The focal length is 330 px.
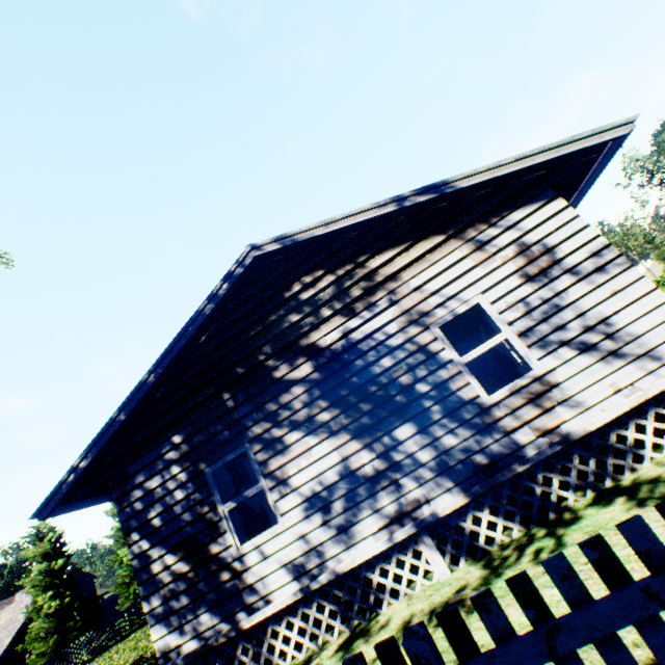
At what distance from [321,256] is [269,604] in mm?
6246

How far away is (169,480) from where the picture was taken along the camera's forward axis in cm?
652

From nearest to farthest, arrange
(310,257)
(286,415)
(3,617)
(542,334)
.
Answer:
(542,334)
(286,415)
(310,257)
(3,617)

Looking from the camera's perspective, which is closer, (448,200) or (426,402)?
(426,402)

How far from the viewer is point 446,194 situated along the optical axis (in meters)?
5.89

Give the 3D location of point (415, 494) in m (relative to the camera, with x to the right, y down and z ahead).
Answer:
(1.32, 2.59, 5.32)

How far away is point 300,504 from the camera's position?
575cm

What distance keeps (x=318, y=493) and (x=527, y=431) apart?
3.52 metres

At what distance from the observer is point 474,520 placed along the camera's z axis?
645 centimetres

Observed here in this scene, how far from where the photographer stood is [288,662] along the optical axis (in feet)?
17.4

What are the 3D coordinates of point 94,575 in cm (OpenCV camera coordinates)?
(-3698, 3762, 5156)

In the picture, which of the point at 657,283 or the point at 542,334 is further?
the point at 657,283

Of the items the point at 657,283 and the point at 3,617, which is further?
the point at 657,283

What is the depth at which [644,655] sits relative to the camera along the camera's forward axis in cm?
236

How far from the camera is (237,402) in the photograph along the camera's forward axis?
652 cm

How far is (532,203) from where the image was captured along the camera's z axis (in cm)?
591

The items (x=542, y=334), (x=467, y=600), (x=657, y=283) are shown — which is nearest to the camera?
(x=467, y=600)

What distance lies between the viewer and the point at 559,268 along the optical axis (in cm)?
554

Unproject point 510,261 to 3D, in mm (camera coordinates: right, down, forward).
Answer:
(3094, -1236, 5773)

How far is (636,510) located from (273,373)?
551cm

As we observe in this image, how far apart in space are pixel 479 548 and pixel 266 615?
3566mm

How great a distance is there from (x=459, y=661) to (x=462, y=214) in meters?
6.23

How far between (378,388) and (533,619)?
4.34 m
